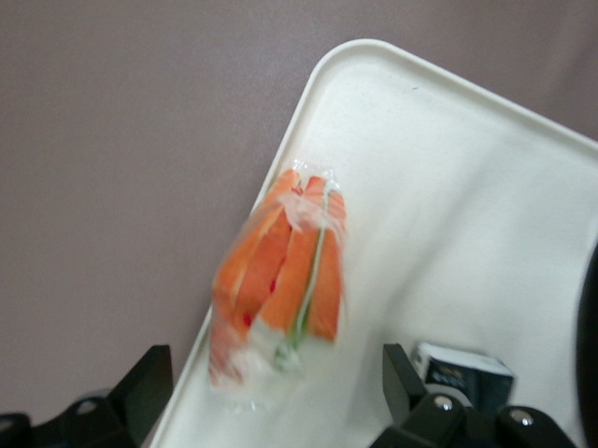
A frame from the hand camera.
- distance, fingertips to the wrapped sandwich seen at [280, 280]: 34 mm
